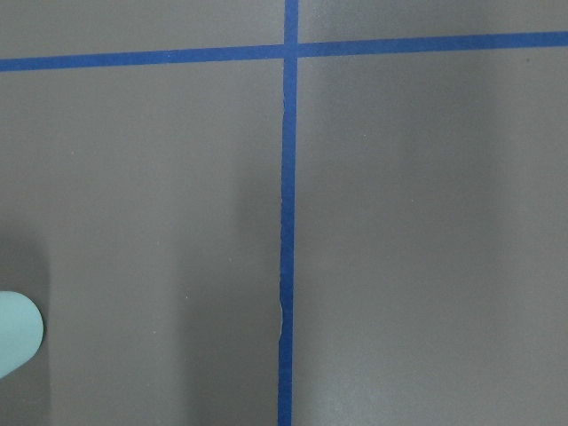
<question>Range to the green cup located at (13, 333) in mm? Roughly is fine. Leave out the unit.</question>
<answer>284</answer>
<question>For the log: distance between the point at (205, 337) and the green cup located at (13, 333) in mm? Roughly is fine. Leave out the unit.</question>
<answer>132</answer>
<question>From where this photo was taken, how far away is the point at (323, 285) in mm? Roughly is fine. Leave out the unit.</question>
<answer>291</answer>
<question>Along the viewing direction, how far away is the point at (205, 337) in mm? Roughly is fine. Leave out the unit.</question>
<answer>302</answer>
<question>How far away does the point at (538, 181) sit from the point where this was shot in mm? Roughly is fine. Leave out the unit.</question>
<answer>275</answer>
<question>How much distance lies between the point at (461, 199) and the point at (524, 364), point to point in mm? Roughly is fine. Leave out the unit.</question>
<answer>118</answer>
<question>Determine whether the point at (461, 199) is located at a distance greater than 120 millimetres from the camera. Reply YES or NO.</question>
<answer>YES</answer>
